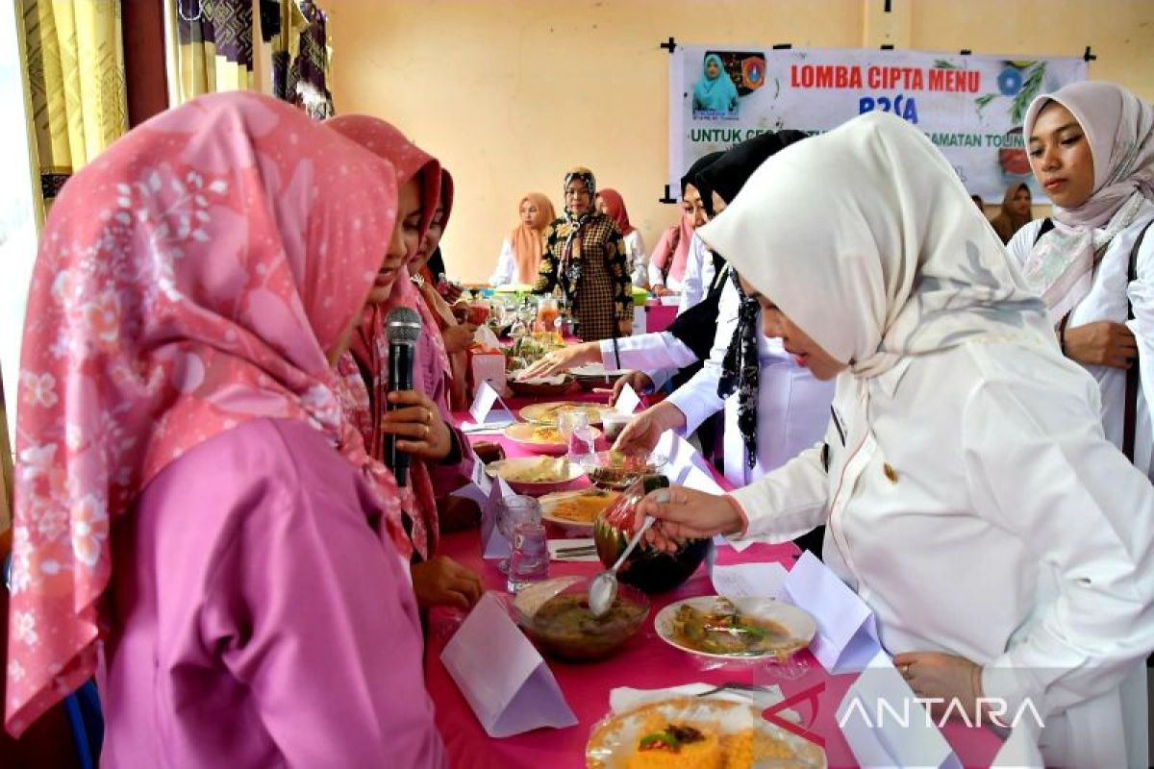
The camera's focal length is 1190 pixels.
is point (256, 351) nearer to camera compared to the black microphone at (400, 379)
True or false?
True

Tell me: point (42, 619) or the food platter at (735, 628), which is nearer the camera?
Point (42, 619)

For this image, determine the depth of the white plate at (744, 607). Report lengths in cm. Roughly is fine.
174 cm

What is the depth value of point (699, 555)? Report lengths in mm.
1841 mm

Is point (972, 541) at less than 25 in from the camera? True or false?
False

